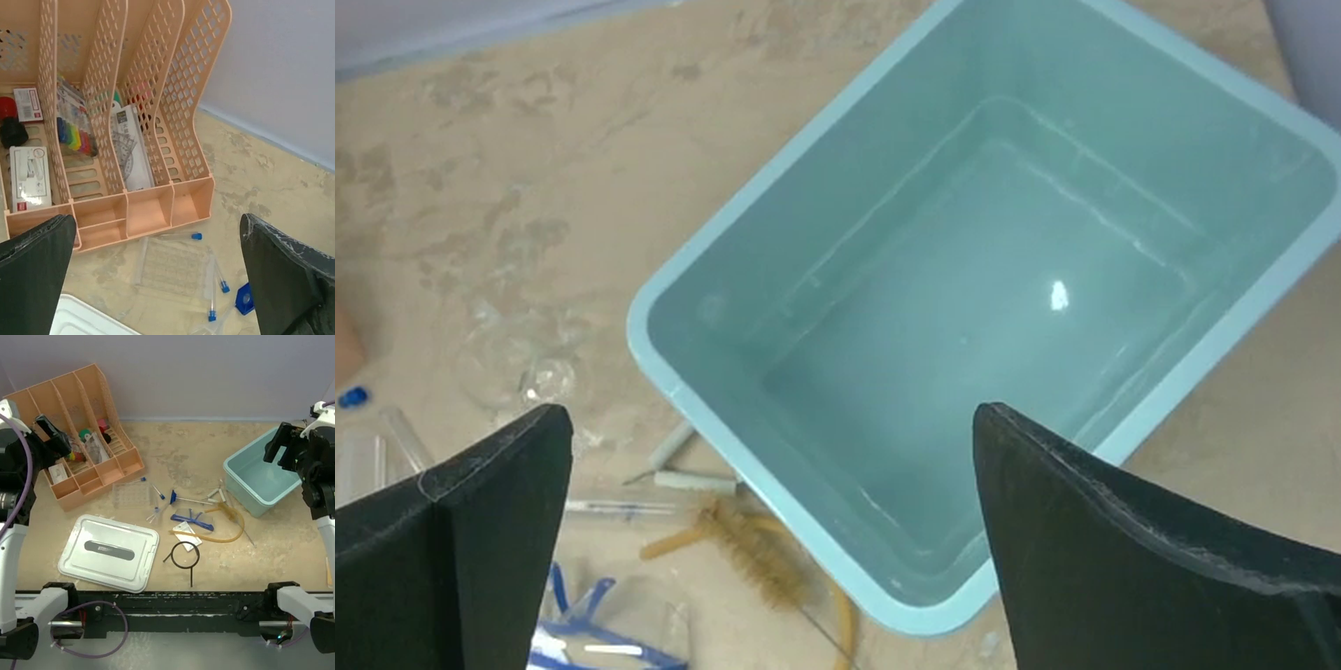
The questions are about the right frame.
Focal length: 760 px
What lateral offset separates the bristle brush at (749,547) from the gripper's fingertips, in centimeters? 1.7 centimeters left
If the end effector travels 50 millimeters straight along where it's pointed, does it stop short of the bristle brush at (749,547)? yes
